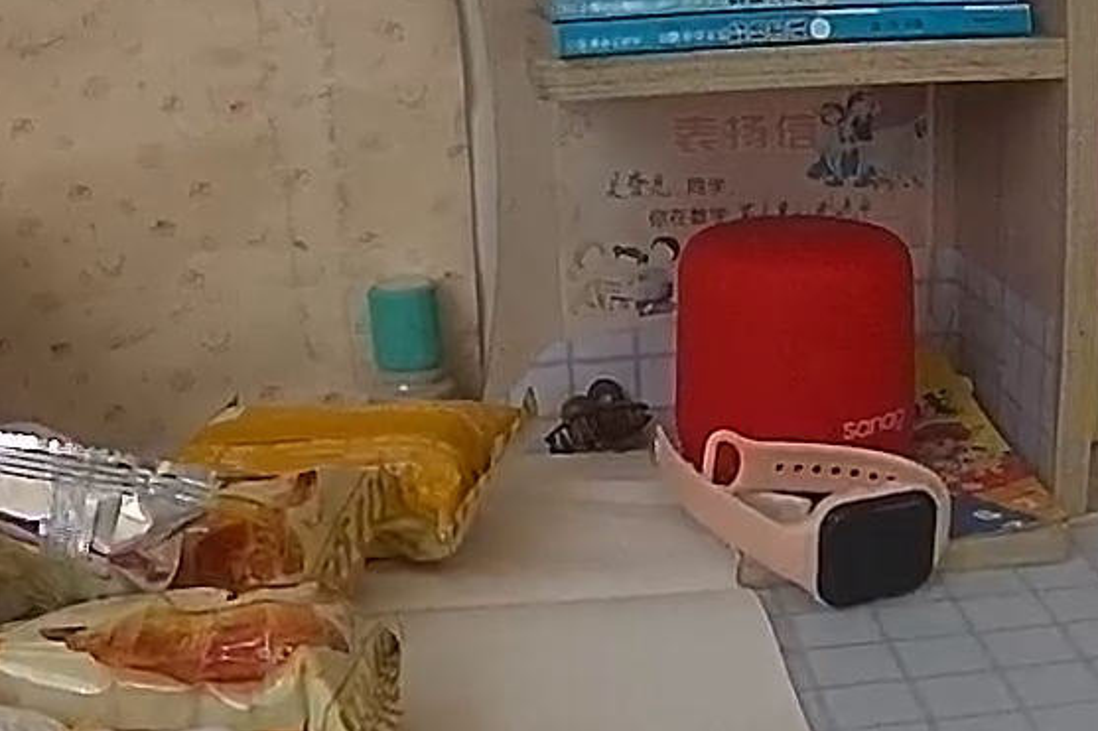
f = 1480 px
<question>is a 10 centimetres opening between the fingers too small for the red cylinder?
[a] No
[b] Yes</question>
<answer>a</answer>
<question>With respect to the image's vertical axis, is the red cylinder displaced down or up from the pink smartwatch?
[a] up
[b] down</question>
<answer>a</answer>
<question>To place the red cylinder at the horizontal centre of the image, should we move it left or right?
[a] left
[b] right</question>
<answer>a</answer>
